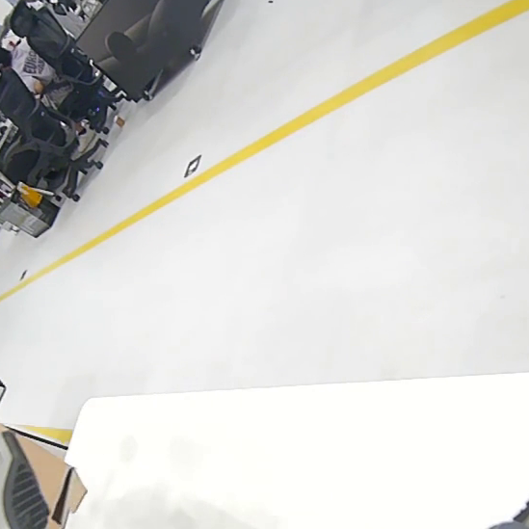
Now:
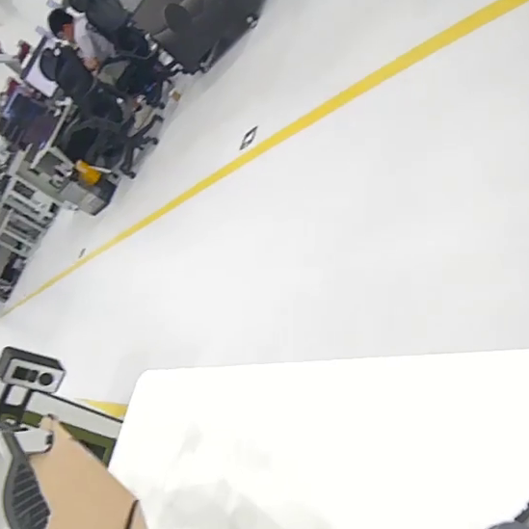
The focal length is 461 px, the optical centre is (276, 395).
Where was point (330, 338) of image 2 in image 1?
[276, 361]
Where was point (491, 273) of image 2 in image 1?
[424, 299]
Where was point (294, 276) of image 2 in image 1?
[240, 300]
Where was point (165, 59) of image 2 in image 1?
[109, 85]
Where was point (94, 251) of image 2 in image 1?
[37, 274]
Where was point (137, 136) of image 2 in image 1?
[80, 159]
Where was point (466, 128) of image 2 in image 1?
[399, 163]
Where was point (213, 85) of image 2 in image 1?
[157, 113]
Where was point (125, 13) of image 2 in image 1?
[69, 40]
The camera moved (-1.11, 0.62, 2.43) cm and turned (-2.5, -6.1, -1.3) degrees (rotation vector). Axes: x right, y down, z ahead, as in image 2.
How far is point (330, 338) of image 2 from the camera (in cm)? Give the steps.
In image 1: (276, 361)
Lens distortion: small
Without the rotation = (276, 361) rotated by (2.5, 6.1, 1.3) degrees = (326, 341)
Disparity in x = 326 - 330 = -4 px, too small to triangulate
Estimated depth ≈ 145.9 cm
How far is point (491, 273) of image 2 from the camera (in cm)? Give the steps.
In image 1: (424, 299)
Lens distortion: small
Without the rotation = (424, 299) rotated by (2.5, 6.1, 1.3) degrees = (485, 277)
Disparity in x = 485 - 491 = -6 px, too small to triangulate
Estimated depth ≈ 111.0 cm
